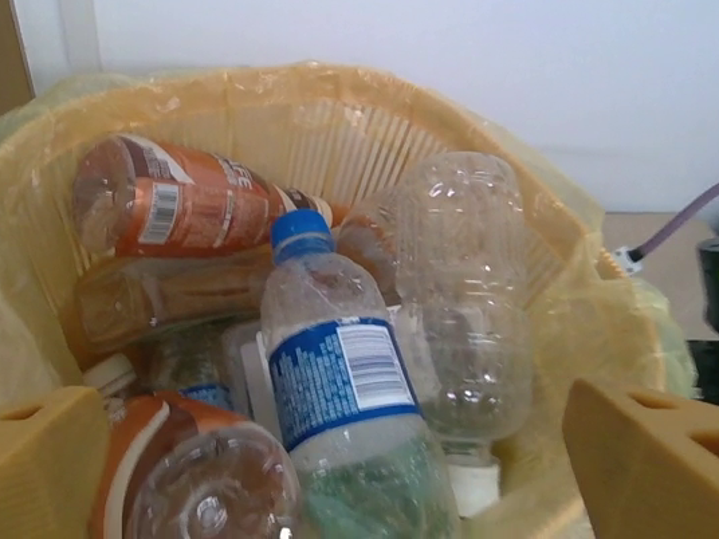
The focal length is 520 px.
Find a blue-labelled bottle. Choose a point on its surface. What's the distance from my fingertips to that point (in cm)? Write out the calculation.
Where the fingertips would meet: pixel (330, 404), depth ≈ 9.4 cm
Blue-labelled bottle: pixel (362, 448), depth ≈ 18.1 cm
Ahead = object depth - fingertip depth = 18.1 - 9.4 = 8.7 cm
Right of the fingertips ≈ 1.2 cm
Down from the fingertips ≈ 4.7 cm
Straight-line distance = sqrt(ahead^2 + right^2 + down^2) = sqrt(8.7^2 + 1.2^2 + 4.7^2) = 10.0 cm
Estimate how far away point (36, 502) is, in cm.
7.5
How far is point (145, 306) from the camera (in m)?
0.272
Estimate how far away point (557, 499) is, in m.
0.161
